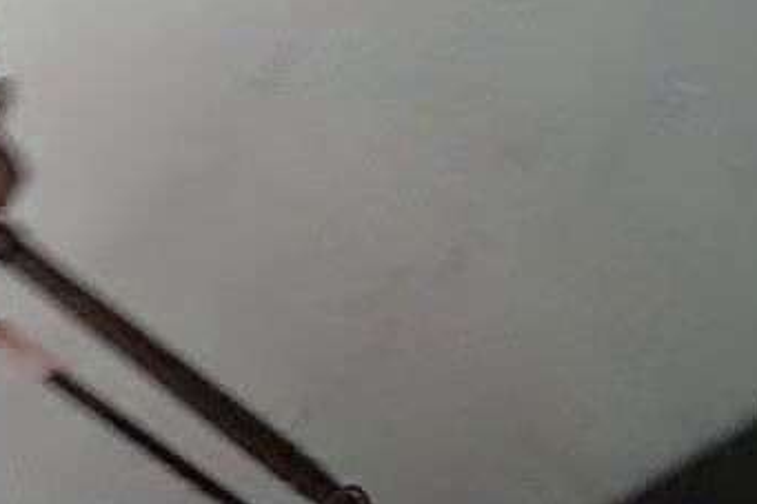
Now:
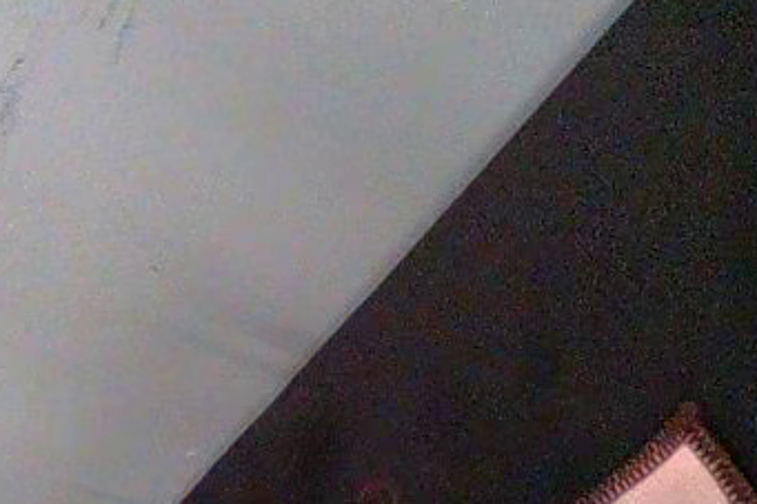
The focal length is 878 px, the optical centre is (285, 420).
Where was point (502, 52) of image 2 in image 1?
out of view
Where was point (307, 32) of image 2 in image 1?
[698, 258]
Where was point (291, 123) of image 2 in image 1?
[661, 321]
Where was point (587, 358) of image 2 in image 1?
out of view
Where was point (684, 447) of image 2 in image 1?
out of view
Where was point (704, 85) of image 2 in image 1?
out of view
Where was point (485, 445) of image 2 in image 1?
out of view
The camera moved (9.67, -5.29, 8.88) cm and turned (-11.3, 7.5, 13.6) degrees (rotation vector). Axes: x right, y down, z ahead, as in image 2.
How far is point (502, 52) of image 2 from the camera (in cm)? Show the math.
Match in image 1: out of view, so can't triangulate
Depth by eye ~ 31.2 cm
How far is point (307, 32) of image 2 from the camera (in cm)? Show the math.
Match in image 1: (698, 258)
Lens distortion: small
With the camera's turn undone = (698, 258) rotated by (11.3, -7.5, -13.6) degrees = (518, 1)
Shift in x = 518 - 307 = 211 px
Pixels from centre = 518 - 285 = 233 px
Depth = (focal length * move right - pixels from centre * move ahead) / shift = (878 * 9.67 - 233 * 8.88) / 211 = (8490.26 - 2069.04) / 211 = 6421.22 / 211 = 30.4 cm
